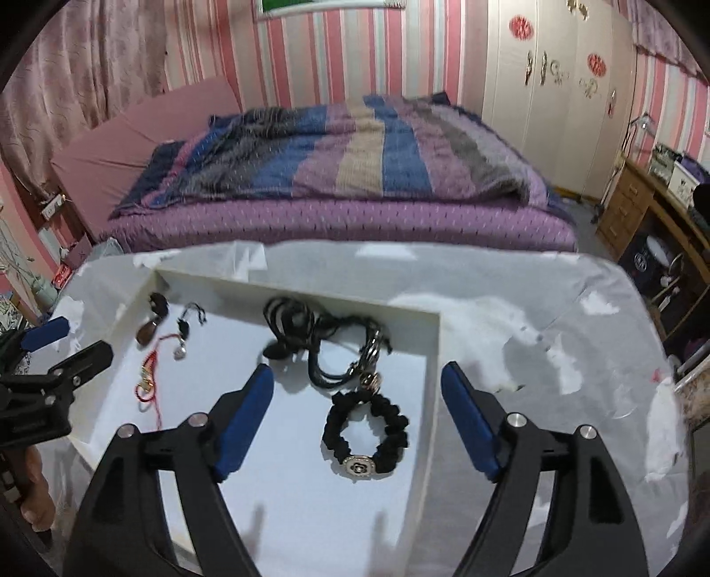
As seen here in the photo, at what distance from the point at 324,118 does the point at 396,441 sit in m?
1.616

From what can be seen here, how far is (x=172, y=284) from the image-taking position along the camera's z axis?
0.905ft

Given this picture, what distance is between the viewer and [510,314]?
0.248 metres

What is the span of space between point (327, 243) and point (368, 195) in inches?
23.09

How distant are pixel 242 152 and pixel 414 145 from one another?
0.840m

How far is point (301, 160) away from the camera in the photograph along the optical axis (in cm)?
101.5

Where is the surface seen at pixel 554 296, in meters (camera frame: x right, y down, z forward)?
(0.232, 0.006, 0.259)

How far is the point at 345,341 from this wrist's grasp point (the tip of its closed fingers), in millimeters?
111

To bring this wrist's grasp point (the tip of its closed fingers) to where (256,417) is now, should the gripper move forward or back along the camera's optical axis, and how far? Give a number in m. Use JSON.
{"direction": "back", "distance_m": 0.041}

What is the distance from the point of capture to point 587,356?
0.675ft

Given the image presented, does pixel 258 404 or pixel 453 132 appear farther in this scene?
pixel 453 132

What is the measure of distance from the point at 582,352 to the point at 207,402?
0.371 meters

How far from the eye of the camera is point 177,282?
27.1cm

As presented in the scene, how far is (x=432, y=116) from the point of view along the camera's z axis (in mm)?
1474

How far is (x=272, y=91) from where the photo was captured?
6.579 ft

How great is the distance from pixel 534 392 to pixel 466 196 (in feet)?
2.521

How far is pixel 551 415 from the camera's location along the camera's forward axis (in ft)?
0.582

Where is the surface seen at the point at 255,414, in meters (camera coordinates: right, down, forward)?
(-0.036, 0.044, 0.087)

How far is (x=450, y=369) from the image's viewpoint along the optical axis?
0.103 meters

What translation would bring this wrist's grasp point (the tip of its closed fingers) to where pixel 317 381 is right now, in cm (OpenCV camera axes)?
(-3.3, 3.7, 8.3)

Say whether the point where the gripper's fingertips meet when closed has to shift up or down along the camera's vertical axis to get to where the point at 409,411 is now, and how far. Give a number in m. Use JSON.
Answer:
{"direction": "down", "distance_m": 0.057}

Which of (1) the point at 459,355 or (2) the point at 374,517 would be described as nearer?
(2) the point at 374,517

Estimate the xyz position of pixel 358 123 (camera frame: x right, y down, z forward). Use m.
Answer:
(0.012, -0.901, 1.266)

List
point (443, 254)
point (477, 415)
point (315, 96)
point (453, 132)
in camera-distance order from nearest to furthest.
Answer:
point (477, 415), point (443, 254), point (453, 132), point (315, 96)

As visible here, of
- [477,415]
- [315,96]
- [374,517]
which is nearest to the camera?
[477,415]

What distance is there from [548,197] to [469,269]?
2.832 feet

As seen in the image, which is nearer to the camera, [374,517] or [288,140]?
[374,517]
